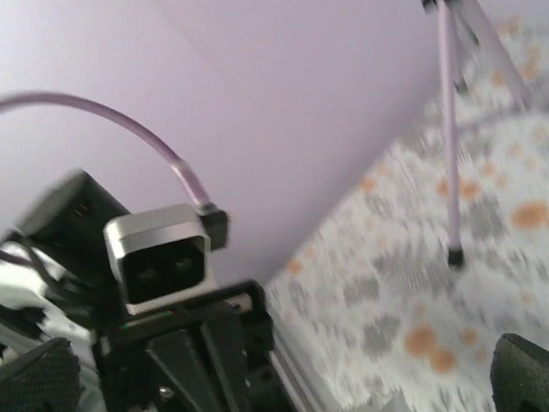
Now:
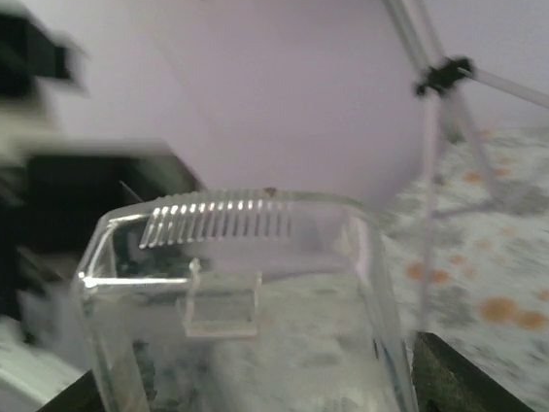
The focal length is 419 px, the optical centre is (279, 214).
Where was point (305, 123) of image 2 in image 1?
[317, 52]
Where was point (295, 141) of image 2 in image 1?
[309, 72]
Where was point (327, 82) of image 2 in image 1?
[333, 1]
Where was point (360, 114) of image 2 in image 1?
[373, 29]
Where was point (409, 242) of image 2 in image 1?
[438, 157]
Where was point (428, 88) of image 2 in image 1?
out of view
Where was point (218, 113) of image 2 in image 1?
[226, 58]
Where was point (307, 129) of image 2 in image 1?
[320, 57]
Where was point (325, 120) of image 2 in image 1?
[336, 44]
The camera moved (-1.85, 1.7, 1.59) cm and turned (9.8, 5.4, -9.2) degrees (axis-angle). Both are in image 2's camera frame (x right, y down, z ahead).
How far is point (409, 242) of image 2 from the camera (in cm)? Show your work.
In image 1: (438, 157)
Lens distortion: small
Corrected for the turn = (438, 157) rotated by (-9.8, -5.4, 9.2) degrees = (395, 252)
Disparity in x = 395 - 409 = -14 px
Pixels from centre = 395 - 279 = 116 px
Depth = (focal length * move right - pixels from centre * move ahead) / disparity = (419 * (-1.85) - 116 * 1.59) / (-14) = (-775.15 - 184.44) / (-14) = -959.59 / (-14) = 68.5 cm
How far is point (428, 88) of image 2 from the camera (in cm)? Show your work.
In image 1: out of view, so can't triangulate
Estimated depth: about 49.1 cm
